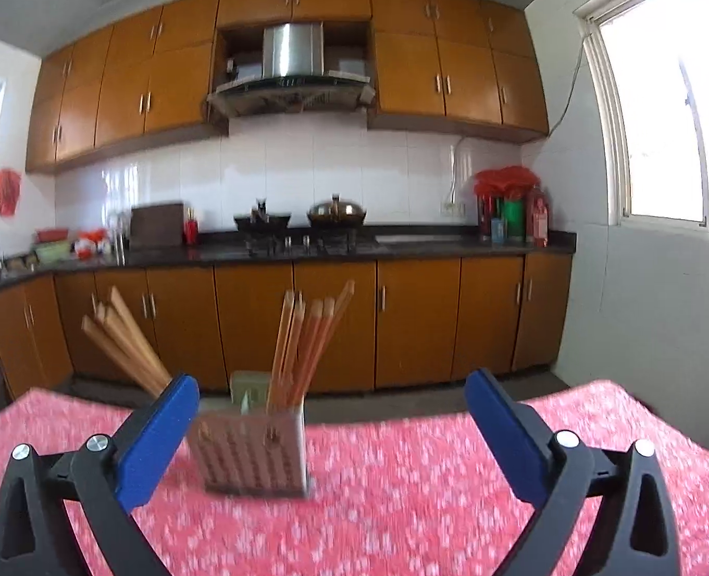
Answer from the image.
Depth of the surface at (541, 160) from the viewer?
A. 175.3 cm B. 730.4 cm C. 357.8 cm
A
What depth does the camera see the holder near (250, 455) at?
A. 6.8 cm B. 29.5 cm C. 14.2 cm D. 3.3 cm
B
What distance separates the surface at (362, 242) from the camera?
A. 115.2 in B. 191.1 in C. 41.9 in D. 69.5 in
D
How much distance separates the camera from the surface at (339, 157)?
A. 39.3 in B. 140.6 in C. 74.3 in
C
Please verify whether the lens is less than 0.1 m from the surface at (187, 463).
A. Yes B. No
B
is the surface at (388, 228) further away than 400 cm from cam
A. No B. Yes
A
